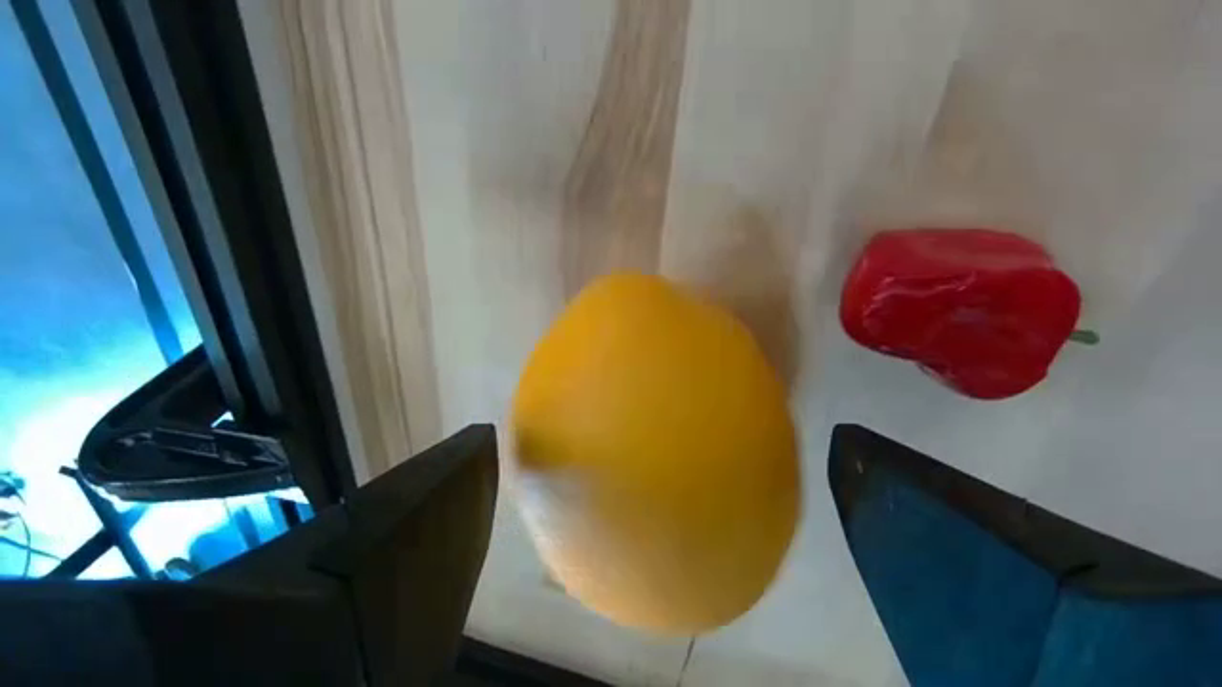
Q1. What's the depth of the smooth orange oval fruit near (655, 445) in this frame? (in centimetres)
A1. About 9.3 centimetres.

Q2. Can you estimate how wide the smooth orange oval fruit near (655, 445) actually is? (in centimetres)
A2. About 4.6 centimetres.

